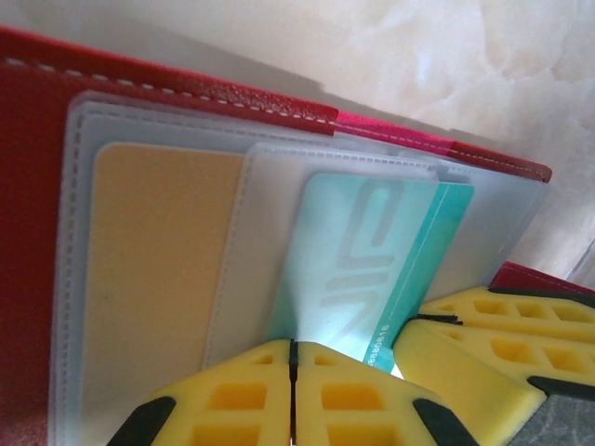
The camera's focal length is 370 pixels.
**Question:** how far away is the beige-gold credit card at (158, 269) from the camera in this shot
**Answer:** Roughly 0.066 metres.

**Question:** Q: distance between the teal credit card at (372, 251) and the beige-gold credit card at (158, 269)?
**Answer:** The distance is about 0.051 metres.

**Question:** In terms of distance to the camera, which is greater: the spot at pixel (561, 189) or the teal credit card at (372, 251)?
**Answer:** The spot at pixel (561, 189), it's more distant.

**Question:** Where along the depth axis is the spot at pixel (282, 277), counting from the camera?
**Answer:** I'd estimate 0.081 metres.

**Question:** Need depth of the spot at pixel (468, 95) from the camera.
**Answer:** Maybe 0.095 metres.

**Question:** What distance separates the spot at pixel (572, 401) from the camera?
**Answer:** Its depth is about 0.082 metres.

